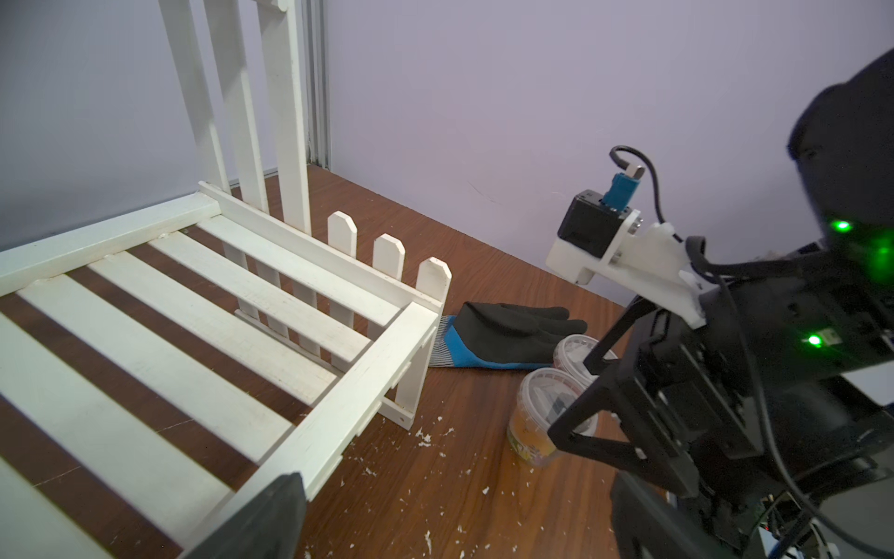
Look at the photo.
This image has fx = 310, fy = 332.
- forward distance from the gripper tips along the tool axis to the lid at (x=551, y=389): 0.163m
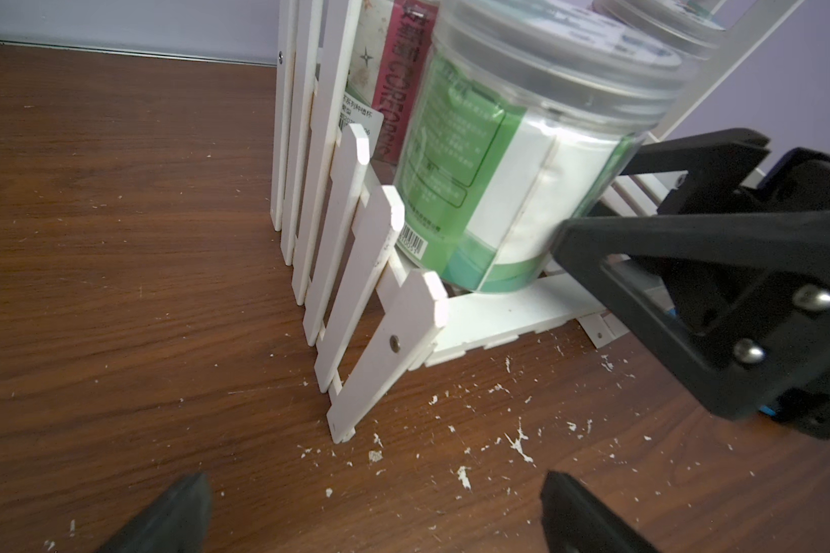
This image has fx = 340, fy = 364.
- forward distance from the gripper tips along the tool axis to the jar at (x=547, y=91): 0.049m
